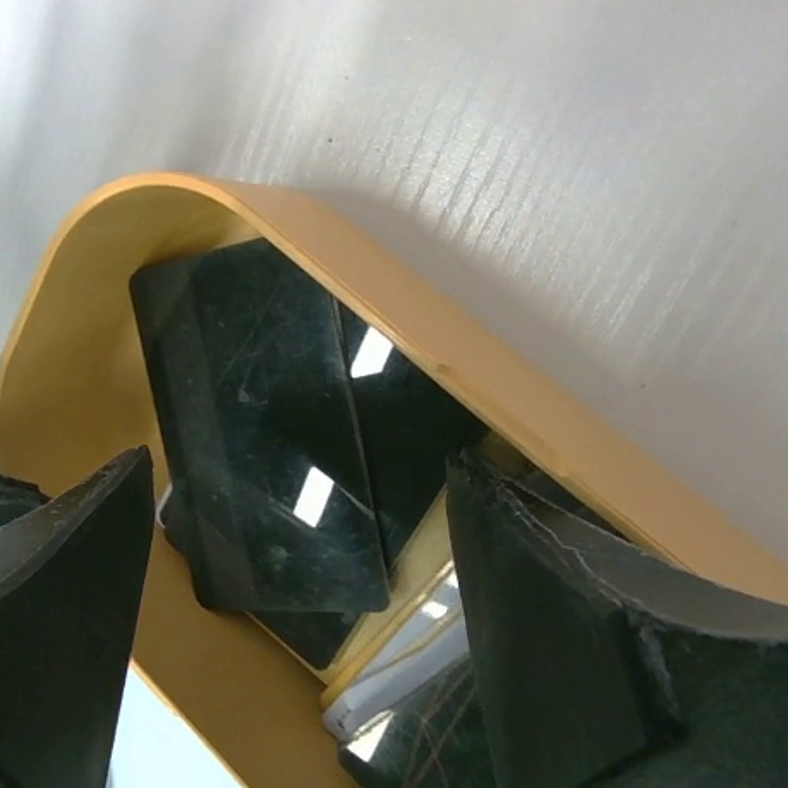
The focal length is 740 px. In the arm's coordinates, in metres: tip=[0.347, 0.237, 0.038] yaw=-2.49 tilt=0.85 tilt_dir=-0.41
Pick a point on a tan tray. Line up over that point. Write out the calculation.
Tan tray: at (69, 394)
Spot straight below the gripper: (325, 448)
Offset right in the image ≈ -0.067 m
Offset up in the image ≈ 0.007 m
Image right, in the arm's axes = (cos(yaw), sin(yaw)) = (cos(-2.49), sin(-2.49)) = (-0.795, -0.606)
Image up, in the arm's axes = (-sin(yaw), cos(yaw)) = (0.606, -0.795)
Move = offset right * image right + offset up * image up = -0.067 * (-0.795, -0.606) + 0.007 * (0.606, -0.795) = (0.058, 0.035) m
New position = tip + move = (0.347, 0.237) + (0.058, 0.035) = (0.405, 0.272) m
Distance to move = sqrt(0.058^2 + 0.035^2) = 0.068 m
Already lined up (within 0.02 m)? 0.068 >= 0.02, so no
